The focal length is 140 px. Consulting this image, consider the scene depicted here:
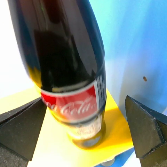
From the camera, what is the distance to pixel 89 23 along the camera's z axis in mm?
81

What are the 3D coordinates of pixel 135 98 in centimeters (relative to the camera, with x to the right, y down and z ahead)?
(7.2, 2.0, 18.5)

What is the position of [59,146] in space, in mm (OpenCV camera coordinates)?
(-39, 105, 232)

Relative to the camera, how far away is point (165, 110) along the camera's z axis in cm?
13.6

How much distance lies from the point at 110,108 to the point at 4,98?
23.0cm

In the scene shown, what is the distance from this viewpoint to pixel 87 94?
0.104 meters

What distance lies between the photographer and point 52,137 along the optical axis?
0.795ft

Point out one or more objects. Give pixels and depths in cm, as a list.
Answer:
- tall cola bottle (70, 69): 8.6 cm

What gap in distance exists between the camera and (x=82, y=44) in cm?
8.2

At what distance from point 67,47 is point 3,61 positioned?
37.0 centimetres

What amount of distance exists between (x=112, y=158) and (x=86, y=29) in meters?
0.214

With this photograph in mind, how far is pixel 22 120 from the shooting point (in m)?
0.100

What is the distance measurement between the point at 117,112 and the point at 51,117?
127 millimetres

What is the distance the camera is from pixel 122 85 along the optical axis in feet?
0.697

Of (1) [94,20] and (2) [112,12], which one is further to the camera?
(2) [112,12]

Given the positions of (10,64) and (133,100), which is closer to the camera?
(133,100)

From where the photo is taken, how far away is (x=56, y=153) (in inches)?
8.86

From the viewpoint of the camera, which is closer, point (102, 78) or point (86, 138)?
point (102, 78)
